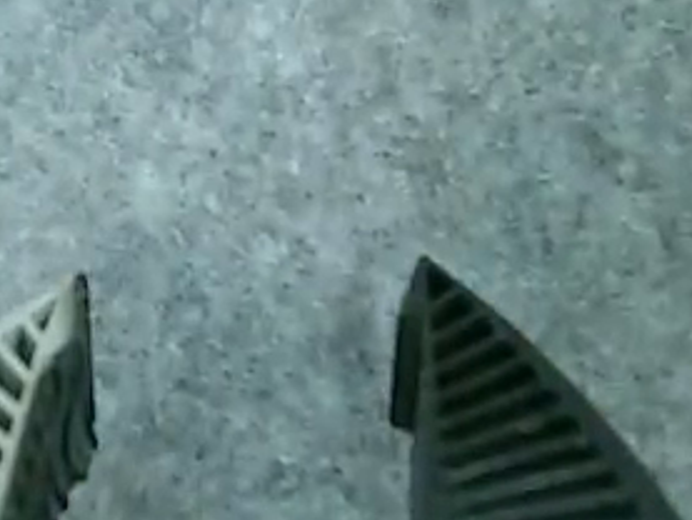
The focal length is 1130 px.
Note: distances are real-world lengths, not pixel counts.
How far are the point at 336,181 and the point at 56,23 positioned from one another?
0.044 m

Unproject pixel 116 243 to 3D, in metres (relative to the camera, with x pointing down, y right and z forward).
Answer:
(-0.002, -0.031, 0.151)

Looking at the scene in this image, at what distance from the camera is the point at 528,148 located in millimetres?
164

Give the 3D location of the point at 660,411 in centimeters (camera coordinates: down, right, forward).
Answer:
(2.2, 4.6, 17.6)

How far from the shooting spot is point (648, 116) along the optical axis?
167mm

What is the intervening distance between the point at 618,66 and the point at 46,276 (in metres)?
0.086

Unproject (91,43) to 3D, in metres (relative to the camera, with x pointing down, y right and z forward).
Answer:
(-0.029, -0.034, 0.146)

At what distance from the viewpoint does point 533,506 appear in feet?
0.312

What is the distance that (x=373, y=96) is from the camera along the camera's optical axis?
0.156 m

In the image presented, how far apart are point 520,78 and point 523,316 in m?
0.034

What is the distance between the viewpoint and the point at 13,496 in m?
0.095

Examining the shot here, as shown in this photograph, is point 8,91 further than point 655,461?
No

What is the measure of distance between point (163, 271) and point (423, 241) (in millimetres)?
37

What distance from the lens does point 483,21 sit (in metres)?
0.158

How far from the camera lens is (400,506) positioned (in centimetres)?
16.9

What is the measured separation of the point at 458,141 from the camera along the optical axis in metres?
0.161

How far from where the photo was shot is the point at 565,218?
6.58 inches

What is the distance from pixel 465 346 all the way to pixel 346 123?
5.1 centimetres

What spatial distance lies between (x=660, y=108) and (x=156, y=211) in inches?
2.91
